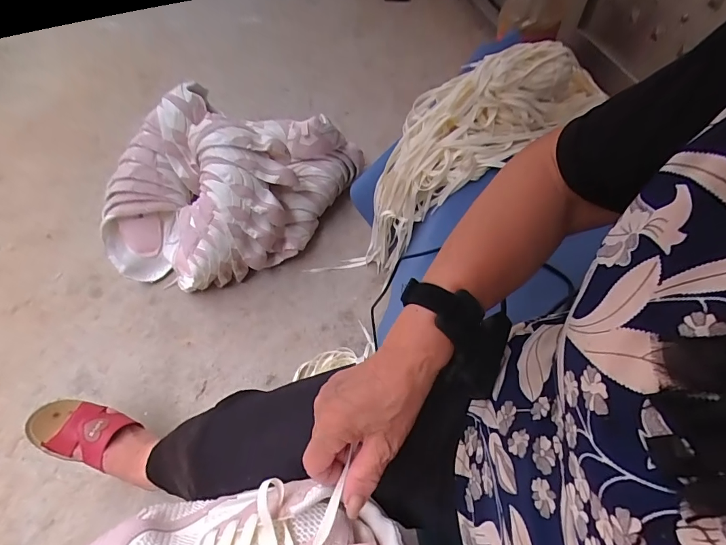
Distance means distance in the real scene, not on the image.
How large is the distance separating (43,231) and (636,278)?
1.315m

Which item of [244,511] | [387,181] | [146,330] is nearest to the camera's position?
[244,511]

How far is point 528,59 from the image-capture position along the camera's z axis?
22.91 inches

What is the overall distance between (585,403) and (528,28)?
1.053m

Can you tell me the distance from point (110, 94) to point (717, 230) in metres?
1.395

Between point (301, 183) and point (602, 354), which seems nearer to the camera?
point (602, 354)

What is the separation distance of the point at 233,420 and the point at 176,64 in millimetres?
1355

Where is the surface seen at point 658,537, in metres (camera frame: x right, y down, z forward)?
(0.126, 0.113, 0.175)

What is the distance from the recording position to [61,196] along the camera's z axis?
44.03 inches

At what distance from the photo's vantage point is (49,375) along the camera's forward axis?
2.689ft

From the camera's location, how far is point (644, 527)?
180 millimetres

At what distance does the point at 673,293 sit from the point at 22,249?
4.246ft

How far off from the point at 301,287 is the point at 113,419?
16.70 inches

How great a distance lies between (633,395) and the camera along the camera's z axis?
0.660ft

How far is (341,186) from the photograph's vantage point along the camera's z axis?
1.011 m

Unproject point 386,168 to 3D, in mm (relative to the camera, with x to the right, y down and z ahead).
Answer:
(45, -198, 778)

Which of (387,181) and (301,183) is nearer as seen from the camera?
(387,181)

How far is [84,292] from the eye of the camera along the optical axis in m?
0.939

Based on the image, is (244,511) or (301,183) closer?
(244,511)

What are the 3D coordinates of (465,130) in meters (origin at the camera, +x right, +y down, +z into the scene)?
(0.156, -0.216, 0.623)

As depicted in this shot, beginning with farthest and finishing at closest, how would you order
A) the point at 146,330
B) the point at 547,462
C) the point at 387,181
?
the point at 146,330, the point at 387,181, the point at 547,462

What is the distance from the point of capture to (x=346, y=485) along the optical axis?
289mm

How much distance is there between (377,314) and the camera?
0.882m
